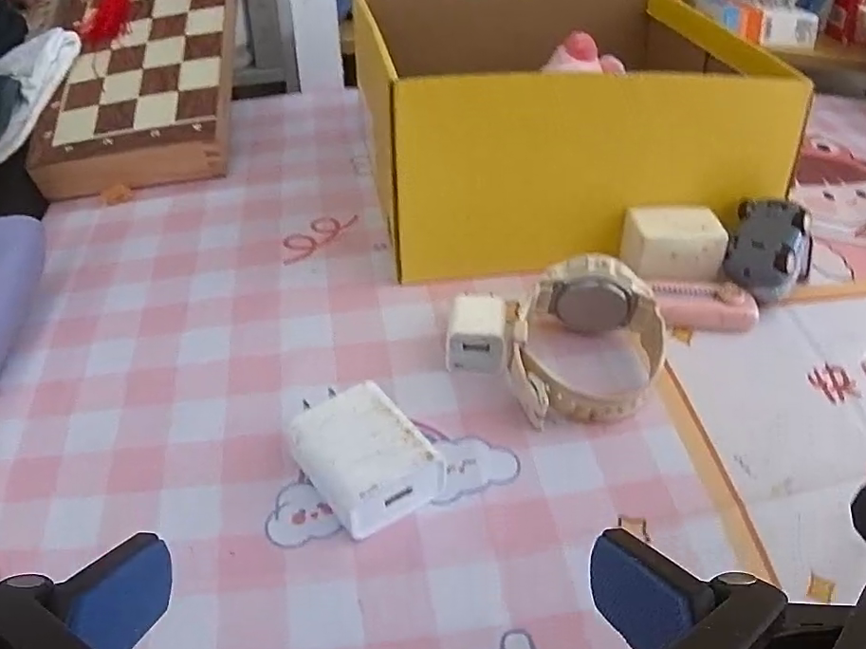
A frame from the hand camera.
Test: the larger white charger width greater than 0.03 m?
Yep.

Need to know the nearer one: the grey toy car or the larger white charger.
The larger white charger.

Which is more close to camera, the cream wristwatch or the chessboard?
The cream wristwatch.

